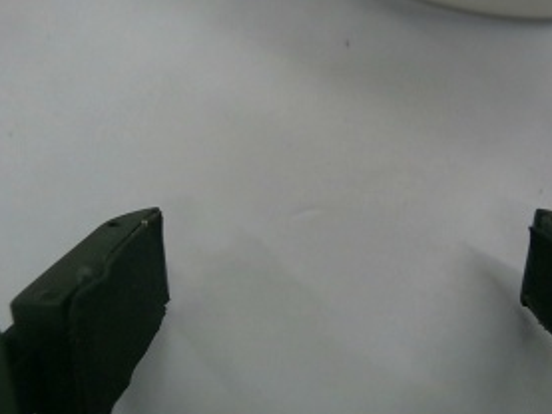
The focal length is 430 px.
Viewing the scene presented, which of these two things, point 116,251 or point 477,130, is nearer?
point 116,251

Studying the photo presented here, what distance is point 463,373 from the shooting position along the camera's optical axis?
0.319 ft

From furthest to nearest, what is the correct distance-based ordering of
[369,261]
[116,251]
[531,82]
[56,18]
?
[56,18] → [531,82] → [369,261] → [116,251]

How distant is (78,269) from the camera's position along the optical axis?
69 millimetres

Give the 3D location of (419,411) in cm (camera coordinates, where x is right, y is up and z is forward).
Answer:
(3.2, -4.6, 9.5)

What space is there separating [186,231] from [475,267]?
0.076 meters

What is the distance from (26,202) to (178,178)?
4.2 cm

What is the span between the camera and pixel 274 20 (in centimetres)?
14.9

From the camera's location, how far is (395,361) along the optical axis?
0.100 metres

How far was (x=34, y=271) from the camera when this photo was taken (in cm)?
11.6

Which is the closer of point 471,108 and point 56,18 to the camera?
point 471,108

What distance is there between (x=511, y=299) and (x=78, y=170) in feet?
0.400

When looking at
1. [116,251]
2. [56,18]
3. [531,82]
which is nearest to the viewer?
[116,251]

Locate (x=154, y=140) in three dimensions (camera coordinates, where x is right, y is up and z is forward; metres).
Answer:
(-0.036, 0.020, 0.131)

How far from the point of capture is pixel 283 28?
5.79 inches

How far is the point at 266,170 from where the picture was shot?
124 mm

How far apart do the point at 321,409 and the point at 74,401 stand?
0.054m

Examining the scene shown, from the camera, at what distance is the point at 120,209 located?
12.2 centimetres

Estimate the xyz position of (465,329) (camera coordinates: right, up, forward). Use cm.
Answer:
(4.6, -3.0, 10.1)

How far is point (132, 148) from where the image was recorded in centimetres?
13.0

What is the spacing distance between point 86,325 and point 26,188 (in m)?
0.079

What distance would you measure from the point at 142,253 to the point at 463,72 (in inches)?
4.40
